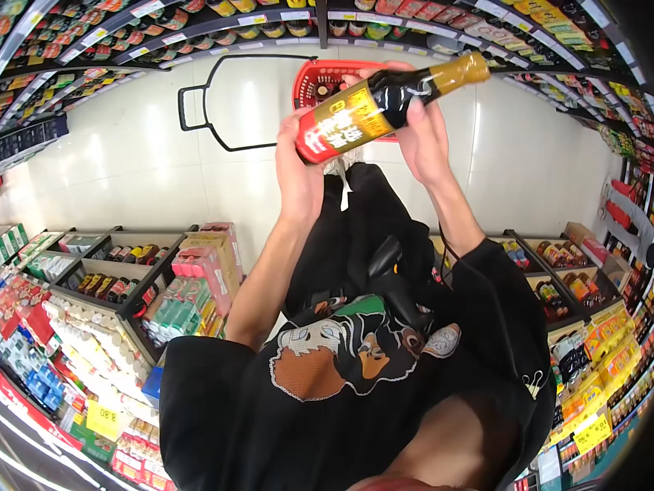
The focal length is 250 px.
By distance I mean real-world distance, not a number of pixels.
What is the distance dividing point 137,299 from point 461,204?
1.190m

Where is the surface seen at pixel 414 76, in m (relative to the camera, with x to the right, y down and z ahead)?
(0.097, -0.174, 0.209)

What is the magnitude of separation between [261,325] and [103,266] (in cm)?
141.7

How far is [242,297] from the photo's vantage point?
14.36 inches

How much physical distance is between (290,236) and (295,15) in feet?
2.434

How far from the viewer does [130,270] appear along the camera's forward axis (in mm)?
1103

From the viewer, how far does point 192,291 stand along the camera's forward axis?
97.4 centimetres

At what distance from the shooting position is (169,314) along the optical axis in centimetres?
86.7

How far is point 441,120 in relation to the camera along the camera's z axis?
0.775ft

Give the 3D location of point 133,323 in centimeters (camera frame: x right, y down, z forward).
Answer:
(-82.0, 34.8, 80.7)

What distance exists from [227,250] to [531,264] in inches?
69.44

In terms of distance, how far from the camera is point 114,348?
27.06 inches

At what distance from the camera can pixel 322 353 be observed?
247 millimetres

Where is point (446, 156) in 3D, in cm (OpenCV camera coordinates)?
(13.8, -10.0, 25.1)

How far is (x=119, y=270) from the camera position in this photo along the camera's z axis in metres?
1.083

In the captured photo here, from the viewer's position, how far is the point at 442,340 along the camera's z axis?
256 millimetres

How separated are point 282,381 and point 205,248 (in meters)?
1.085
